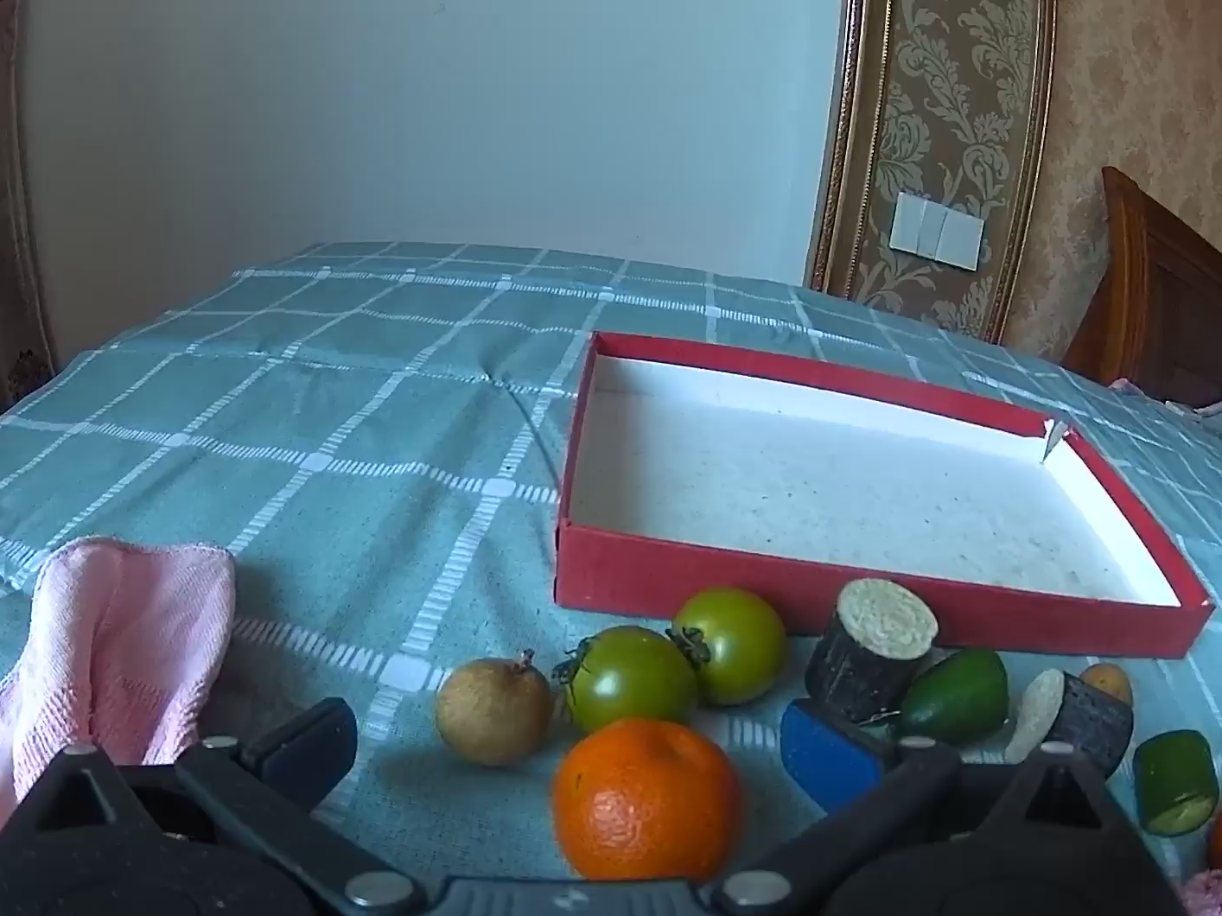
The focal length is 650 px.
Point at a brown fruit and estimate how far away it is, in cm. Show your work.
Position in the image: (494, 708)
Endpoints: (436, 722), (552, 701)
Apparent size = √((552 − 436)² + (722 − 701)²) = 118 px
Actual size ≈ 3.1 cm
Depth = focal length × actual size ÷ apparent size = 650 × 3.1 ÷ 118 = 17.1 cm
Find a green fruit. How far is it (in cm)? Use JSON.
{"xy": [960, 700], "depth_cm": 16.3}
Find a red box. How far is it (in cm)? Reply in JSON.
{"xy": [744, 438], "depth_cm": 32.4}
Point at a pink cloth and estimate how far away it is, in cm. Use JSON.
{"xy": [120, 661], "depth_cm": 15.5}
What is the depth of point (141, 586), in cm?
18.5
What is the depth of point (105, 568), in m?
0.17
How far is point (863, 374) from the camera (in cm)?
34.3
